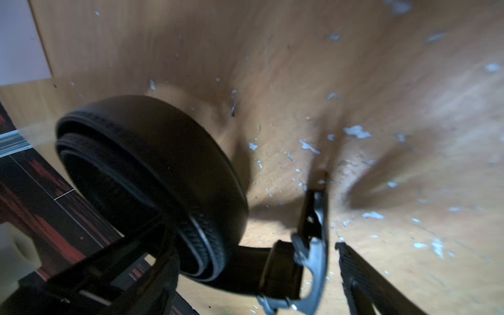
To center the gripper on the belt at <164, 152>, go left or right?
left
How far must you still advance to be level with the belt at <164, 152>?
5mm
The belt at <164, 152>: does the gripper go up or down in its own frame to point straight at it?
up
